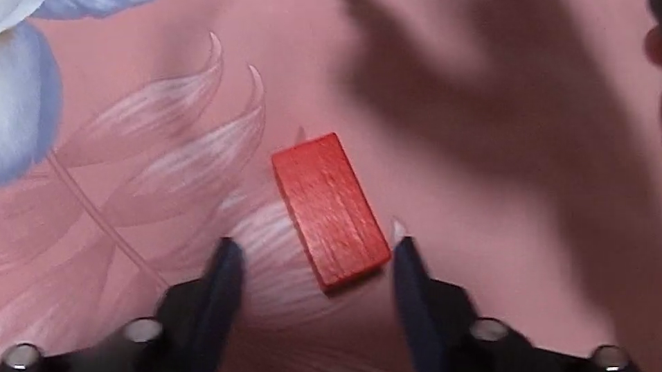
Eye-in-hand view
Question: Could a parallel gripper set to 3 centimeters close around the red block? Answer in JSON.
Answer: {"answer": true}

Question: What is the distance between the camera and the red block in centimetres? Answer in JSON.
Answer: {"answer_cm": 11.2}

Question: What would a ruler say the red block is, lengthwise in centimetres? Answer in JSON.
Answer: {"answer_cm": 3.9}

